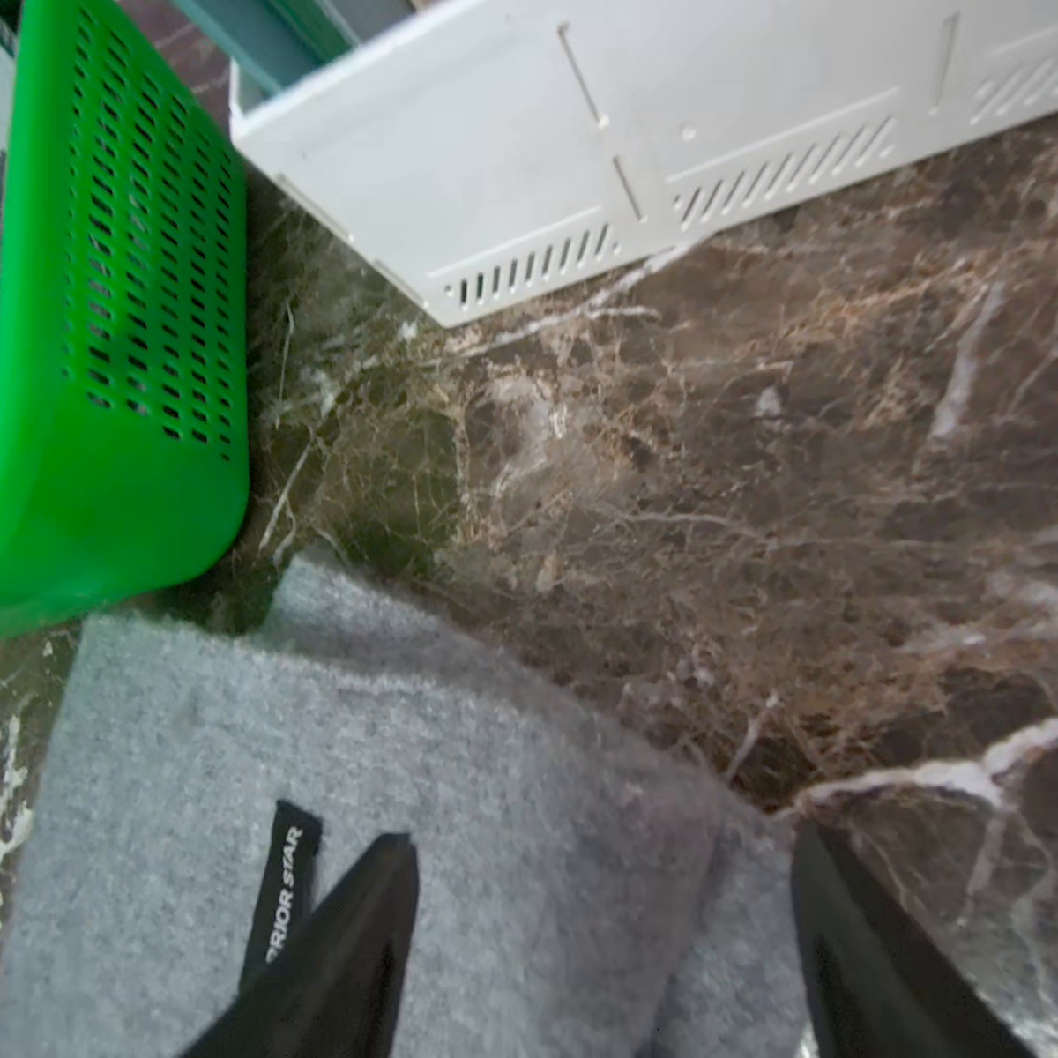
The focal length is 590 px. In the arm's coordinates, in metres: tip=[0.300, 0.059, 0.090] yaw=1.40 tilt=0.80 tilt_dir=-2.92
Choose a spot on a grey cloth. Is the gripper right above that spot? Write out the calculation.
Grey cloth: at (606, 935)
Spot straight below the gripper: (666, 823)
Gap right in the image ≈ -0.015 m
Gap up in the image ≈ -0.023 m
Image right, in the arm's axes = (cos(yaw), sin(yaw)) = (cos(1.40), sin(1.40)) = (0.170, 0.985)
Image up, in the arm's axes = (-sin(yaw), cos(yaw)) = (-0.985, 0.170)
Move = gap right × image right + gap up × image up = -0.015 × (0.170, 0.985) + (-0.023) × (-0.985, 0.170) = (0.020, -0.019) m
Goal = tip + move = (0.300, 0.059) + (0.020, -0.019) = (0.320, 0.040) m
Distance to move = √(0.020² + (-0.019)²) = 0.028 m
Lined up (within 0.02 m)? 0.028 ≥ 0.02, so no
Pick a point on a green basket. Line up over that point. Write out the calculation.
Green basket: at (106, 487)
Spot straight below the gripper: (666, 823)
Gap right in the image ≈ -0.164 m
Gap up in the image ≈ 0.080 m
Image right, in the arm's axes = (cos(yaw), sin(yaw)) = (cos(1.40), sin(1.40)) = (0.170, 0.985)
Image up, in the arm's axes = (-sin(yaw), cos(yaw)) = (-0.985, 0.170)
Move = gap right × image right + gap up × image up = -0.164 × (0.170, 0.985) + 0.080 × (-0.985, 0.170) = (-0.107, -0.148) m
Goal = tip + move = (0.300, 0.059) + (-0.107, -0.148) = (0.193, -0.089) m
Distance to move = √((-0.107)² + (-0.148)²) = 0.183 m
Already lined up (within 0.02 m)? 0.183 ≥ 0.02, so no
